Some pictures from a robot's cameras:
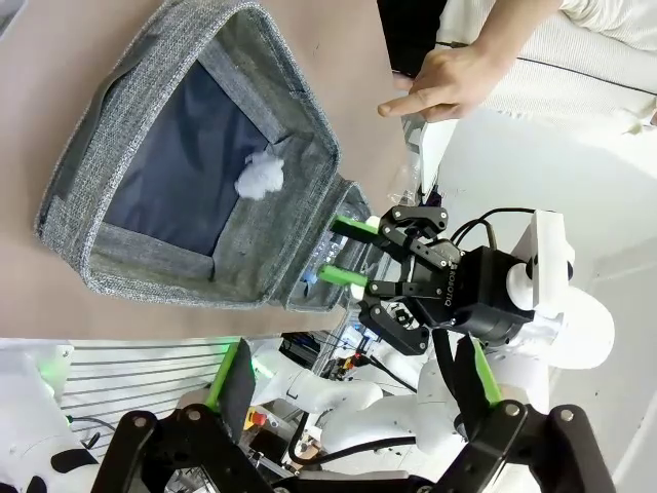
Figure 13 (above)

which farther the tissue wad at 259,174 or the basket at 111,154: The tissue wad.
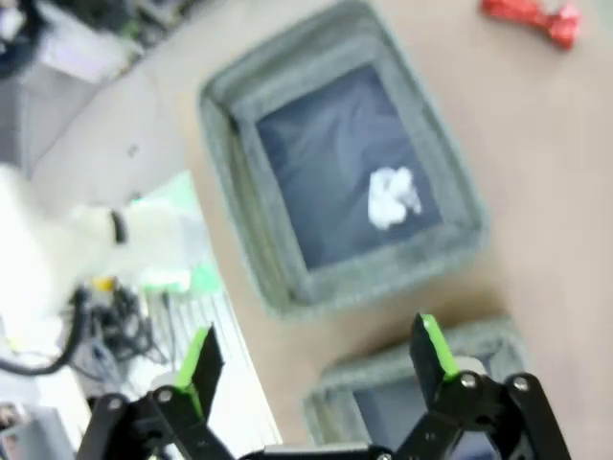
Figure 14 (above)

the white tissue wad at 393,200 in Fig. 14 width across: 5 cm.
